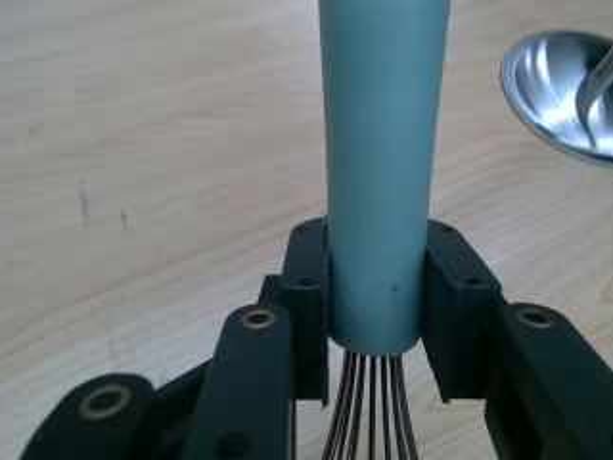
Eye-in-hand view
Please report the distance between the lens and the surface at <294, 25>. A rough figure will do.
Depth: 347 millimetres.
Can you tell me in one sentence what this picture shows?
A dark gripper holds a utensil with a teal handle and thin metal wires, which looks like a whisk, above a light wood-grain surface.
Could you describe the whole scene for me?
Two dark gripper fingers are closed around a smooth teal handle with several thin metal wires coming out of its lower end. Behind it is a light wood-grain surface with a few faint dark marks. A shiny, rounded metal object is partly visible at the right edge.
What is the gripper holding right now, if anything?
A teal whisk-like utensil
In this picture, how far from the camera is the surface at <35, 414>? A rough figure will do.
205 millimetres, roughly.
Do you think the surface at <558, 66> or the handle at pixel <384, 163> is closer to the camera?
That's the handle at pixel <384, 163>.
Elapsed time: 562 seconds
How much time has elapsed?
562 seconds
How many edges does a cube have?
A cube has 12 edges.
